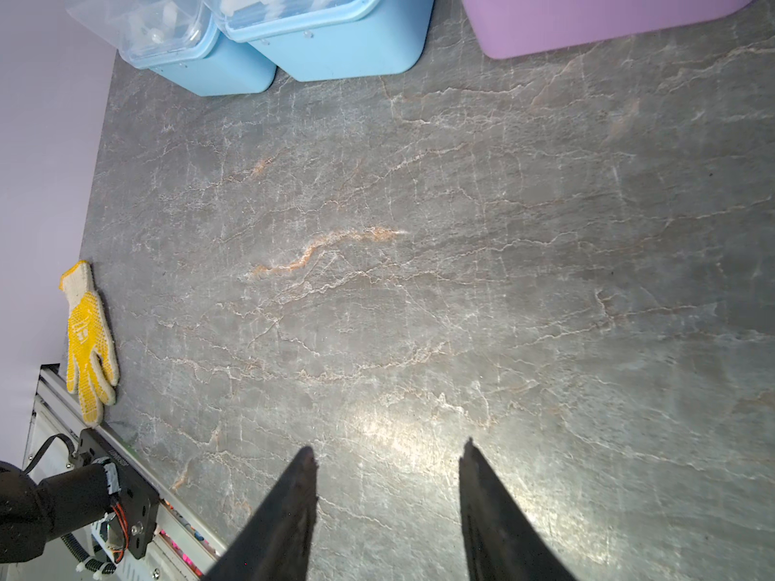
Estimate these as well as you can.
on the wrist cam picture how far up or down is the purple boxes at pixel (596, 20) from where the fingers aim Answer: 128 mm up
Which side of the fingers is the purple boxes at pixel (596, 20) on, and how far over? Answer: 114 mm right
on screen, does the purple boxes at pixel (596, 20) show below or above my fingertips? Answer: above
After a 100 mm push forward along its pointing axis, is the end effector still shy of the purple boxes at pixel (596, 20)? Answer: yes
